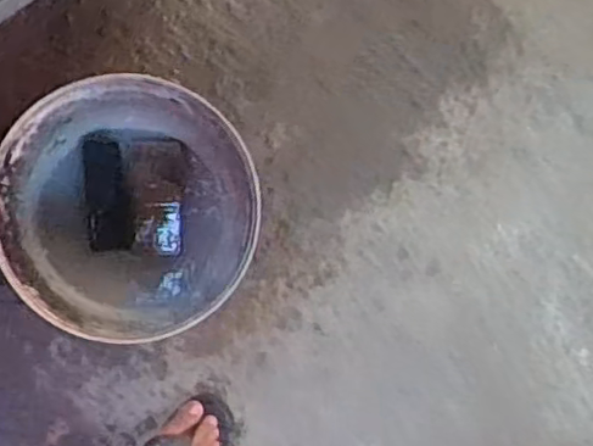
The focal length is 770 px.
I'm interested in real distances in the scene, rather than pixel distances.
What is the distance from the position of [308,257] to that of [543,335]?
1.245 ft

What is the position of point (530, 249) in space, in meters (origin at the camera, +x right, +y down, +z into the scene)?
(0.366, 0.041, 1.232)

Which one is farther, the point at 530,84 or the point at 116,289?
the point at 530,84

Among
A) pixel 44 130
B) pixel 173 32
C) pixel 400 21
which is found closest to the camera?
pixel 44 130

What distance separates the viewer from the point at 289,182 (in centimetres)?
120.6

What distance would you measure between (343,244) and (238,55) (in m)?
0.330

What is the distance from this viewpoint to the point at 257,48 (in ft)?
3.834

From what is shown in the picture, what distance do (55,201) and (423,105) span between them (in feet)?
1.910

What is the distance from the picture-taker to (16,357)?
108.7 cm

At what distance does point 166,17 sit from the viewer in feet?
3.788

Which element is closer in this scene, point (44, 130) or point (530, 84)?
point (44, 130)

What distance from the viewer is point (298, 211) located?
1.187 meters

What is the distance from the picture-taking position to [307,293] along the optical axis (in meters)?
1.168

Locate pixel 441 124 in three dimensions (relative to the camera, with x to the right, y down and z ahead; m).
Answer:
(0.225, -0.153, 1.207)

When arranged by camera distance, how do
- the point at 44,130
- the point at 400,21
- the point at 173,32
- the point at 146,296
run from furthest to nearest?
the point at 400,21
the point at 173,32
the point at 146,296
the point at 44,130

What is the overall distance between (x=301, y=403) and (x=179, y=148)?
42.5 cm

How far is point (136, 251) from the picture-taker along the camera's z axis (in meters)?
1.057

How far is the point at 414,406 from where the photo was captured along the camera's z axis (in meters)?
1.188

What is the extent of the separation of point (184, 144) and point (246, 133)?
0.152 m

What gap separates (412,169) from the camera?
1207 mm

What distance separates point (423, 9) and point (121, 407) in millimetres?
801

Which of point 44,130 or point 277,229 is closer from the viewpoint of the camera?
point 44,130

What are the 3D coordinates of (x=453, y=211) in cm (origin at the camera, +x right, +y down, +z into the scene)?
(24.1, -1.8, 120.1)
